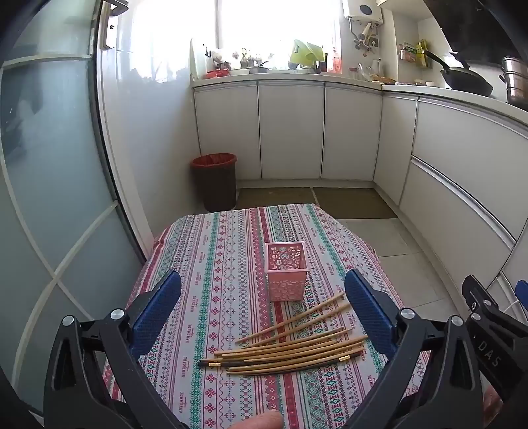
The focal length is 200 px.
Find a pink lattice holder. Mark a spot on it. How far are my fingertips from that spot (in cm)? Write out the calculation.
Where the fingertips would meet: at (263, 268), depth ≈ 13.1 cm
Pink lattice holder: at (283, 283), depth ≈ 35.1 cm
Ahead = object depth − fingertip depth = 35.1 − 13.1 = 22.0 cm
Right of the fingertips ≈ 3.5 cm
Down from the fingertips ≈ 8.7 cm
Total distance = √(ahead² + right² + down²) = √(22.0² + 3.5² + 8.7²) = 23.9 cm
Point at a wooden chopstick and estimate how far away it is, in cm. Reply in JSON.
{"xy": [336, 297], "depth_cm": 37.7}
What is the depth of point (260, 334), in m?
0.325
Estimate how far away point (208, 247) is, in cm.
53.4
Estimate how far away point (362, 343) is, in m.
0.285
